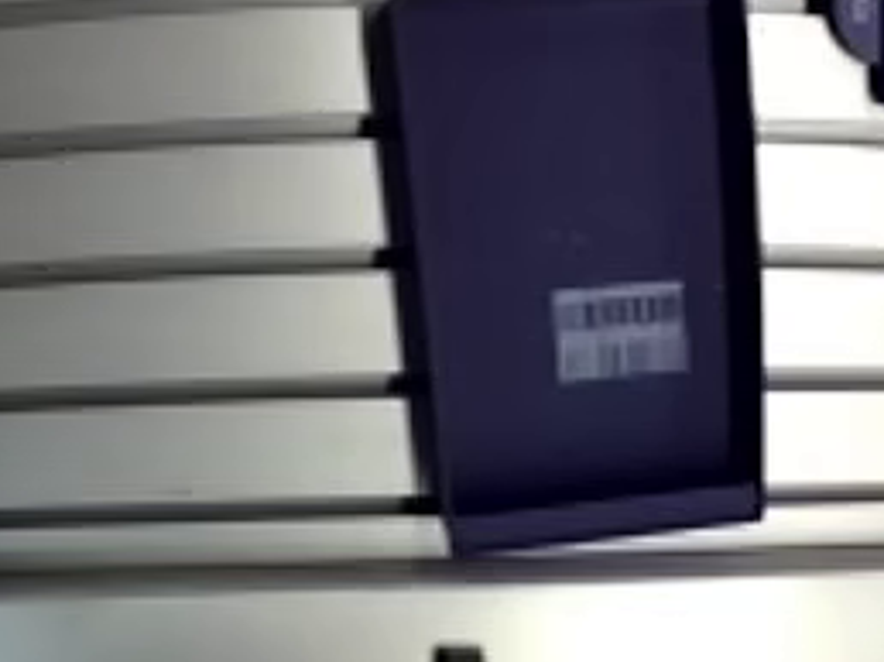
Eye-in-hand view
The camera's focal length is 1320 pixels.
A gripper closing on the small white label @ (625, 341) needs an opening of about 3.4 centimeters.
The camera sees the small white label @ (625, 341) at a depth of 49.1 centimeters.
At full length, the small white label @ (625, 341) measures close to 5.1 centimeters.
